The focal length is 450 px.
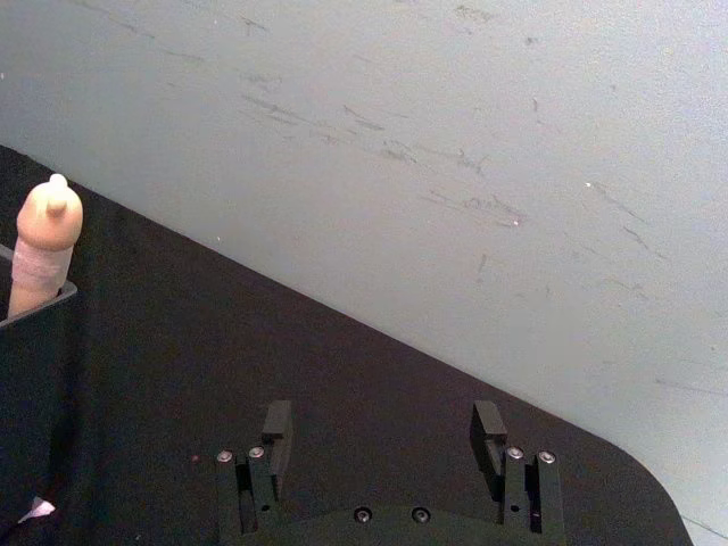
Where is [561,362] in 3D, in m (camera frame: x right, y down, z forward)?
(0.186, 0.083, 0.415)

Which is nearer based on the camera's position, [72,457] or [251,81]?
[72,457]

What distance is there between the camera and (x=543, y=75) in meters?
0.336

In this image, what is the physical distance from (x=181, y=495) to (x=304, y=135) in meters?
0.299

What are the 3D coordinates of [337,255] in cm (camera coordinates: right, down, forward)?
(-2.4, -1.8, 43.9)

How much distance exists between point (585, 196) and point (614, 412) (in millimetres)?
211

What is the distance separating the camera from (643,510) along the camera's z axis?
0.361 meters

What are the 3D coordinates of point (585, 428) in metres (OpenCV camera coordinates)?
(0.218, 0.151, 0.434)

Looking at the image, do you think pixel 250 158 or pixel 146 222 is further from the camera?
pixel 146 222

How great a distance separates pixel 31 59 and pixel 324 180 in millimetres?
336

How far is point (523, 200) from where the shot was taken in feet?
1.224

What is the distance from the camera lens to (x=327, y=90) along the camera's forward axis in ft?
1.265

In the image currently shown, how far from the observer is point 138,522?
8.95 inches

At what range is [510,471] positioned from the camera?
131mm

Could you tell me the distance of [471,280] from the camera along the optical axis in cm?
41.1

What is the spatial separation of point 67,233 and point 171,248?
31.3cm

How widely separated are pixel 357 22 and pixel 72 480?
1.206 ft

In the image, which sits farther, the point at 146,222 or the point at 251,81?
the point at 146,222

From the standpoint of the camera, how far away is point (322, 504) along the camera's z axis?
0.268 meters

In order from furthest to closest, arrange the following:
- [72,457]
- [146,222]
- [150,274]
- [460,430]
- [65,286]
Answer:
[146,222] → [150,274] → [460,430] → [72,457] → [65,286]

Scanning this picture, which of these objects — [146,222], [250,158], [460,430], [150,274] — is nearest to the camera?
[460,430]

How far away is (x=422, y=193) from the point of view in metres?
0.394

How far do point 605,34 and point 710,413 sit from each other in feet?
1.097
